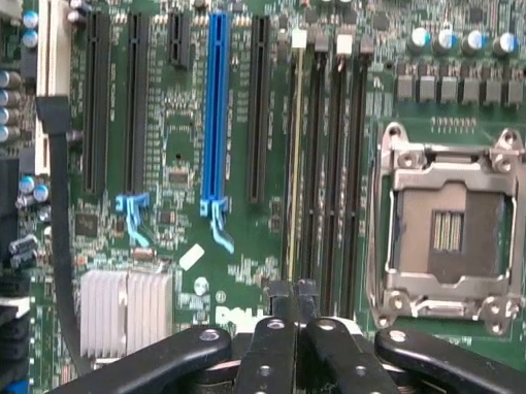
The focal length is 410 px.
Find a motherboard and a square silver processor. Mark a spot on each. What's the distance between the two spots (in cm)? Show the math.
Motherboard: at (306, 105), depth: about 20.0 cm
Square silver processor: at (454, 265), depth: about 19.7 cm
Offset across the image: about 10.6 cm
Depth offset = 20.0 - 19.7 = 0.3 cm
Straight-line distance = sqrt(offset across the image^2 + depth offset^2) = sqrt(10.6^2 + 0.3^2) = 10.6 cm
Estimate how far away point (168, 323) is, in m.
0.204
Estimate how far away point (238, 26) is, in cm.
20.2
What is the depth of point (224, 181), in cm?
20.4
